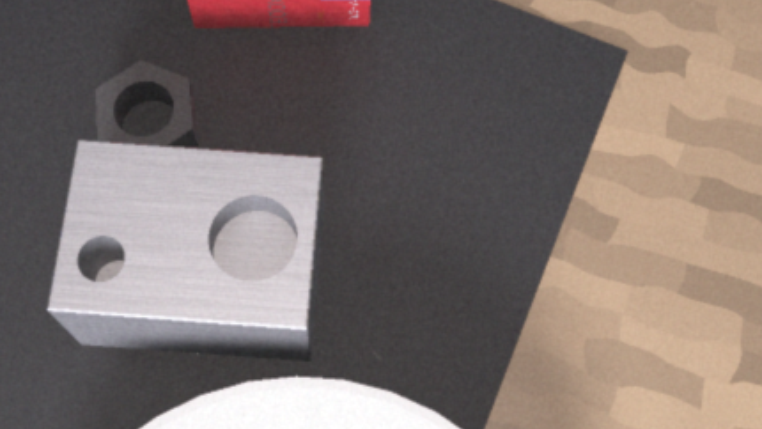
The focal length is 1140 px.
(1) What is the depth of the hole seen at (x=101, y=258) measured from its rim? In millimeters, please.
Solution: About 27 mm.
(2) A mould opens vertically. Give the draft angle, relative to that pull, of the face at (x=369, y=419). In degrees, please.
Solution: About 33°.
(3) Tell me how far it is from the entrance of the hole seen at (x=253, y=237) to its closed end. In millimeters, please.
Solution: About 15 mm.
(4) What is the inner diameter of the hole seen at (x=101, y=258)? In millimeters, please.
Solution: About 14 mm.
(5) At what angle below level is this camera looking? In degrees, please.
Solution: About 72°.
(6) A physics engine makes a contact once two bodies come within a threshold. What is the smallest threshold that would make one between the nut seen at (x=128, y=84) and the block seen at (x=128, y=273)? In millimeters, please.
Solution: About 7 mm.
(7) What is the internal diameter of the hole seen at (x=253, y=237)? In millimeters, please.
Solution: About 27 mm.
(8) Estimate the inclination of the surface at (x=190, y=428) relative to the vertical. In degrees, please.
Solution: About 29°.
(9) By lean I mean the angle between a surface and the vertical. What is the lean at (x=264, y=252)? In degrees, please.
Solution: About 90°.
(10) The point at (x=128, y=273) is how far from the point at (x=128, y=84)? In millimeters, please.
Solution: About 83 mm.
